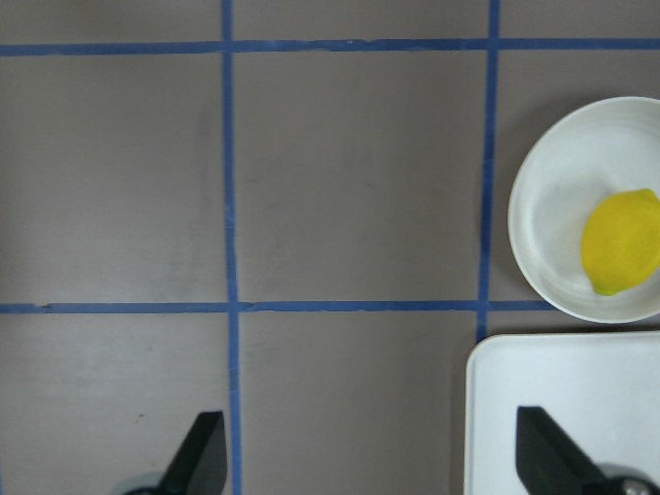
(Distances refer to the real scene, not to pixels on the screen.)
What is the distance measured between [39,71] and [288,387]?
373 millimetres

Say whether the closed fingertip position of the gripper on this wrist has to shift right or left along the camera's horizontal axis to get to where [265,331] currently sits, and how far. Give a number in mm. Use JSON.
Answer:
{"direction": "left", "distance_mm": 79}

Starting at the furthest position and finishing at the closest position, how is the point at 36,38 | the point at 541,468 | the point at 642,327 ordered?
the point at 642,327, the point at 36,38, the point at 541,468

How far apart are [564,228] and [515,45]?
6.77 inches

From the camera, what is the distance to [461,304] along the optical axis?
1.500 ft

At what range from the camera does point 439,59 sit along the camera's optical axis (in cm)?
42.7

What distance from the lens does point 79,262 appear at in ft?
1.488

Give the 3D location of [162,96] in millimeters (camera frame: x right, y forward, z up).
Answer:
(-158, 433, 134)

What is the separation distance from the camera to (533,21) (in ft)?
1.387

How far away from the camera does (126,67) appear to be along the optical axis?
42.9 centimetres

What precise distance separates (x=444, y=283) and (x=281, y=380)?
185 millimetres

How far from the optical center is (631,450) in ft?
1.551

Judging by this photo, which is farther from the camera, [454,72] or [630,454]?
[630,454]

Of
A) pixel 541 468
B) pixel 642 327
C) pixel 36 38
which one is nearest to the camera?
pixel 541 468

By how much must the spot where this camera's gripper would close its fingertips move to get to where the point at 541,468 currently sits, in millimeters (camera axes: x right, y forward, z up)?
(45, -32, 0)

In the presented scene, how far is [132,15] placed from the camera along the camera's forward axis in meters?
0.424

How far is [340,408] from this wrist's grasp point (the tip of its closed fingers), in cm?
32.8

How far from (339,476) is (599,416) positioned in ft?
0.868

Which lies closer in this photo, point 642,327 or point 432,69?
point 432,69

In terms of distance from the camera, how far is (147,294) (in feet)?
1.501

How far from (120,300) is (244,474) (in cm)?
21.4

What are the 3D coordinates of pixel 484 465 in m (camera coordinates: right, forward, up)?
(0.148, 0.475, -0.221)

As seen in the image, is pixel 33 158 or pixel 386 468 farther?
pixel 386 468

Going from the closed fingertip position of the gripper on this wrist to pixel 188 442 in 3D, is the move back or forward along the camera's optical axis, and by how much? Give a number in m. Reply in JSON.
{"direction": "back", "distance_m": 0.034}

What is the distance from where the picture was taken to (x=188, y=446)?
125 millimetres

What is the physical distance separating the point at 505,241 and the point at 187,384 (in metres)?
0.338

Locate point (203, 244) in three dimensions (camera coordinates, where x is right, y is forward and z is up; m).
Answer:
(-0.125, 0.451, -0.001)
